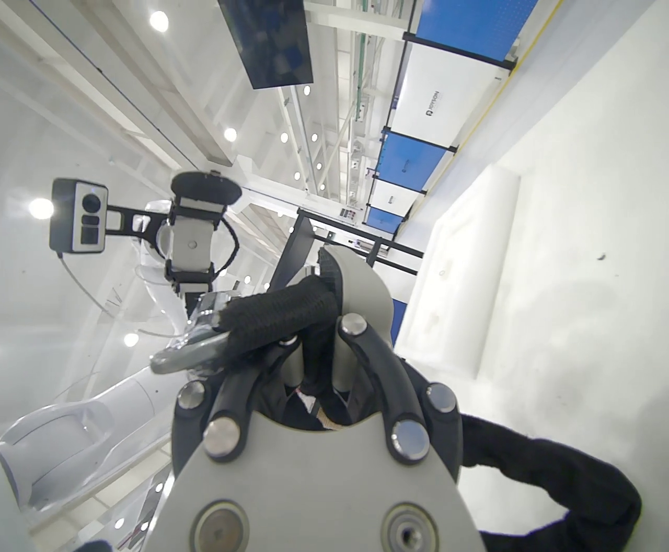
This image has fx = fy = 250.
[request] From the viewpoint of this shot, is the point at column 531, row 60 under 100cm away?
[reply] no
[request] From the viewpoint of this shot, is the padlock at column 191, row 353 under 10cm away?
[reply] yes
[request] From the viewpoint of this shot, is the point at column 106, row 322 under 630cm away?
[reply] yes
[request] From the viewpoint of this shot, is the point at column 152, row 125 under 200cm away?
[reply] no
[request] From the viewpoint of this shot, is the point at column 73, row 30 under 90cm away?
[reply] no
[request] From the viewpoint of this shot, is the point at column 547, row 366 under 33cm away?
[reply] yes
